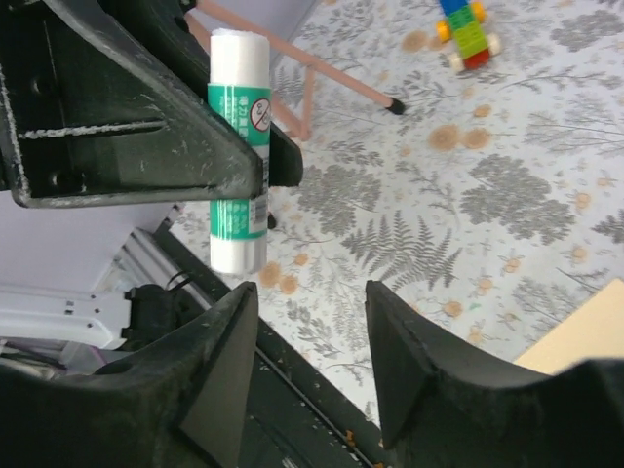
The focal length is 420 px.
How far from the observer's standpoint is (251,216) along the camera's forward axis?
0.14 meters

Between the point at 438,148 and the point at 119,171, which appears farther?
the point at 438,148

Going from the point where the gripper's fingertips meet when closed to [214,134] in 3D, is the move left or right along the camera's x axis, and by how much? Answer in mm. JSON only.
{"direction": "left", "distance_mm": 28}

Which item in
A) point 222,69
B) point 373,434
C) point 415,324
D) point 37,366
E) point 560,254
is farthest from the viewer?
point 37,366

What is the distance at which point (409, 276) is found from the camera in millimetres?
505

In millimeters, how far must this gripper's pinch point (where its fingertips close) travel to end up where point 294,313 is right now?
432

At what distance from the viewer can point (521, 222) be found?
458 millimetres

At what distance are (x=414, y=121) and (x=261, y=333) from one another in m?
0.36

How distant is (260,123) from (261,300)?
500mm

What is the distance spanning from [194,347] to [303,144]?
0.61 meters

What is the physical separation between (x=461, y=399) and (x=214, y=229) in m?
0.10

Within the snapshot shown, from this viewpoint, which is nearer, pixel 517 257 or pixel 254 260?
pixel 254 260

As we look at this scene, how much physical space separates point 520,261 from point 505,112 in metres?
0.19

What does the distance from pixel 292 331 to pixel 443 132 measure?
33.0 cm

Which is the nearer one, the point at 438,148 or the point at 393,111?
the point at 438,148

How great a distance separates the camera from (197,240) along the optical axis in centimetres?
72.7

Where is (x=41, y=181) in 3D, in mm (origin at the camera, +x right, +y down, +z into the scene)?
(-90, -17, 139)

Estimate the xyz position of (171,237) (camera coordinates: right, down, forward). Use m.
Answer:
(-0.257, 0.006, 0.768)

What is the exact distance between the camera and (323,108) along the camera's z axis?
67.8cm

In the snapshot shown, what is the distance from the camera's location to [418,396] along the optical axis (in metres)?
0.08

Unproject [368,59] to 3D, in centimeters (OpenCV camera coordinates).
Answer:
(8.8, -27.3, 66.4)

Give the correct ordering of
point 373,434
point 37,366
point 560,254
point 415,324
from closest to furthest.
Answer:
1. point 415,324
2. point 560,254
3. point 373,434
4. point 37,366

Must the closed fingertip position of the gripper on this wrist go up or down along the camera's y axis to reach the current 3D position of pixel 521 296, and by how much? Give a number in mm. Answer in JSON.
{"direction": "down", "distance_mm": 45}

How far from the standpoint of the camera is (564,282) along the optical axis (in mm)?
416

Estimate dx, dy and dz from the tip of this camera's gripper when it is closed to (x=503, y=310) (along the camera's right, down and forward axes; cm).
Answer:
(20.0, 6.0, 28.8)

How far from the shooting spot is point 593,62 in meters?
0.48

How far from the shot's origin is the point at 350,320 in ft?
1.72
